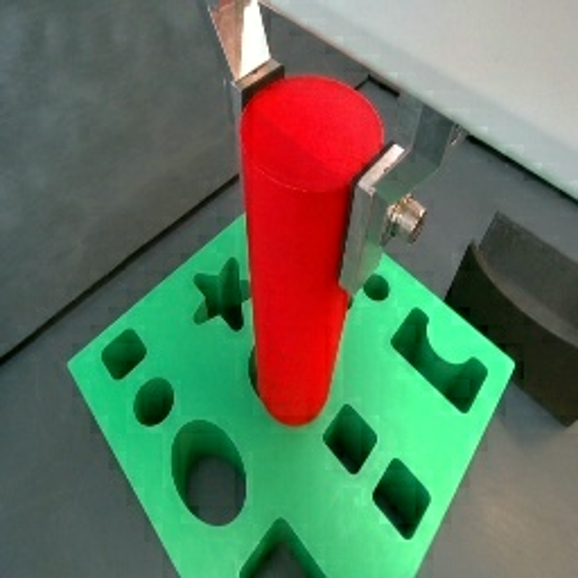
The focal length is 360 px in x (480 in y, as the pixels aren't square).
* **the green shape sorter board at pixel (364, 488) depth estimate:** 211mm
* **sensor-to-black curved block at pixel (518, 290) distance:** 341mm
